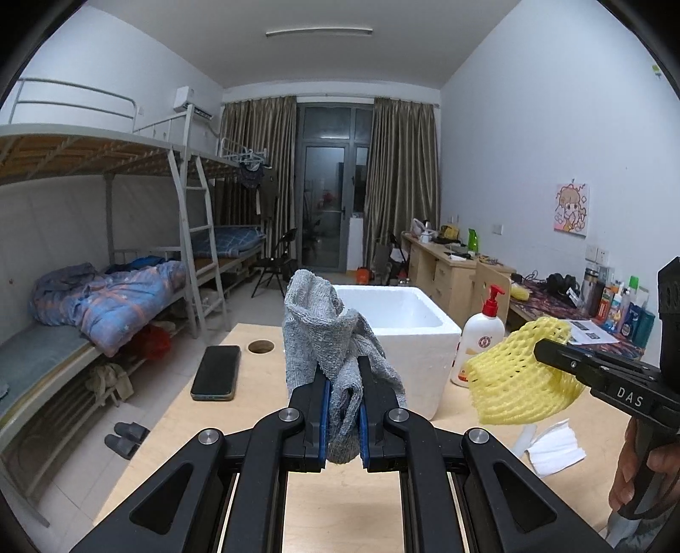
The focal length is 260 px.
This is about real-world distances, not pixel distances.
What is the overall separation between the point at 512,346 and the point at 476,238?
8.324 feet

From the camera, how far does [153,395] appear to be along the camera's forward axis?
1184 millimetres

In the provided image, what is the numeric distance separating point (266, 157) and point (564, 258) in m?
3.616

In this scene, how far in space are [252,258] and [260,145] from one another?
1688 millimetres

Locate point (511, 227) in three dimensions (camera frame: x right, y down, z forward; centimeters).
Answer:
(133.3, -54.3, 170.8)

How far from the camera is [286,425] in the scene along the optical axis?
0.073 m

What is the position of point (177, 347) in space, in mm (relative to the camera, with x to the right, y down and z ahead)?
(-1265, 393, 1705)

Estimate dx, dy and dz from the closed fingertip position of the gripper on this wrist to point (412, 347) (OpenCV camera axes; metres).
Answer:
(0.085, 0.026, 0.172)

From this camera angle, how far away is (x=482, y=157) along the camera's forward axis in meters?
2.065

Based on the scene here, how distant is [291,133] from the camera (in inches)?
125.22

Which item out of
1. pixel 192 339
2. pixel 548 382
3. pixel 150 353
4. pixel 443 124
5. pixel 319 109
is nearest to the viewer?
pixel 548 382

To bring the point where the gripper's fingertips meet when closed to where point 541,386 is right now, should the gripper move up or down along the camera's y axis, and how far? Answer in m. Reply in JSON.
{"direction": "down", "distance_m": 0.032}

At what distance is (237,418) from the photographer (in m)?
0.342

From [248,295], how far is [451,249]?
2.212 metres

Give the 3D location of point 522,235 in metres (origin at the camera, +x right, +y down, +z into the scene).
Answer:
(1.324, -0.450, 1.561)

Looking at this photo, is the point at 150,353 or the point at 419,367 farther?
the point at 150,353

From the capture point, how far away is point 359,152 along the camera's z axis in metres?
3.437

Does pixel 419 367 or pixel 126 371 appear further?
pixel 126 371

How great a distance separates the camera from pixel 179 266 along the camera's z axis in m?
1.477

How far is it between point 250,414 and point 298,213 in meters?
3.641

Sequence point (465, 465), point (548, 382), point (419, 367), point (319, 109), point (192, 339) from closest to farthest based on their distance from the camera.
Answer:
point (465, 465) < point (548, 382) < point (419, 367) < point (192, 339) < point (319, 109)

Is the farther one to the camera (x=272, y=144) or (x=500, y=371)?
(x=272, y=144)

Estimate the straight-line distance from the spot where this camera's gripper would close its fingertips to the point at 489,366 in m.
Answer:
0.116

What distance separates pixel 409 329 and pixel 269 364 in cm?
30.1

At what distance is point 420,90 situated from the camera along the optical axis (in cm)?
289.9

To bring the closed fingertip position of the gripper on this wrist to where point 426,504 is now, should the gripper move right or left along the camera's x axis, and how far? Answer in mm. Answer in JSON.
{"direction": "right", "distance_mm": 19}

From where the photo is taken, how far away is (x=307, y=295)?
11.7 cm
